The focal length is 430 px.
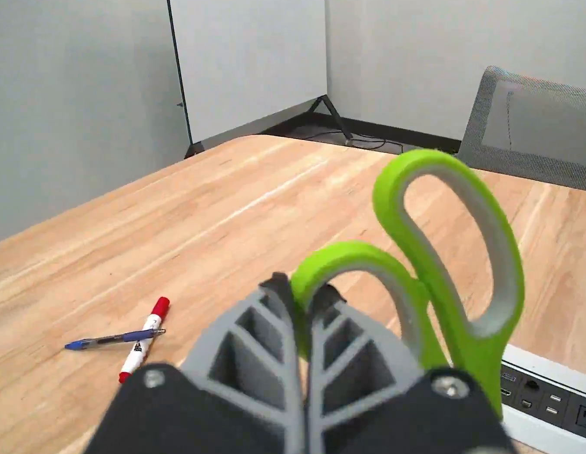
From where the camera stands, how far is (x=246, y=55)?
7.564 feet

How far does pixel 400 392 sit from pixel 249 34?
8.121 feet

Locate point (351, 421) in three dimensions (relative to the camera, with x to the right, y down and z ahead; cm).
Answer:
(1.0, 3.4, 7.5)

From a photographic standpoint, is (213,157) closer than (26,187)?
Yes

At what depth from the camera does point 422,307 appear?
5.46 inches

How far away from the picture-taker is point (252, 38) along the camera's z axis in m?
2.289

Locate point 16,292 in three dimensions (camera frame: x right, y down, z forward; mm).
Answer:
(-427, 107, 627)

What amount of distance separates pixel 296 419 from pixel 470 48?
8.894 ft

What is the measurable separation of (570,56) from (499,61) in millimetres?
385

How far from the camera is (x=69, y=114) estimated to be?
1.945 metres

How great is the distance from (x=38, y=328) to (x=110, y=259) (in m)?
0.166

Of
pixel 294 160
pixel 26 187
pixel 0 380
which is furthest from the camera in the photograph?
pixel 26 187

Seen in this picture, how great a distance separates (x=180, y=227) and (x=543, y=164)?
84.8cm

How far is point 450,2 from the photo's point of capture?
7.456 ft

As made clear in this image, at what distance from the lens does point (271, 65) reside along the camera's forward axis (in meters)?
2.468

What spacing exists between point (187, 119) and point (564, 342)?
2.044 metres

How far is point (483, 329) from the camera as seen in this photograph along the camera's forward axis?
0.138 meters

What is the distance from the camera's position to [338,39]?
9.394 ft

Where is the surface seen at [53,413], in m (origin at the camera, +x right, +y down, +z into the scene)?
(-0.263, 0.209, 0.448)

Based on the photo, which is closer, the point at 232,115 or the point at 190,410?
the point at 190,410

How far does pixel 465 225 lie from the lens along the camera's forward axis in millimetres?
717

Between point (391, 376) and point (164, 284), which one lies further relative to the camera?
point (164, 284)

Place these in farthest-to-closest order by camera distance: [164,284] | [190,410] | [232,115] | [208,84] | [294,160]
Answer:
[232,115]
[208,84]
[294,160]
[164,284]
[190,410]
